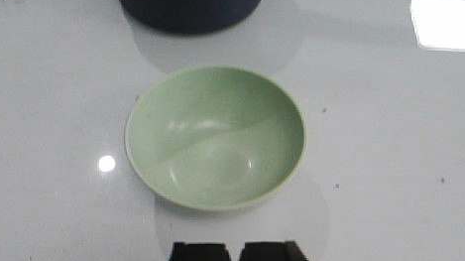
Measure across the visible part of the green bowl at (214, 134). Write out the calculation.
Real span ≈ 13.5 cm
Edge pixels: (125, 138), (304, 138)
Span in the image = 304 - 125 = 179 px
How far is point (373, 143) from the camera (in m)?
0.43
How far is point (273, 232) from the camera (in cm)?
38.3
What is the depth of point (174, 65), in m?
0.48
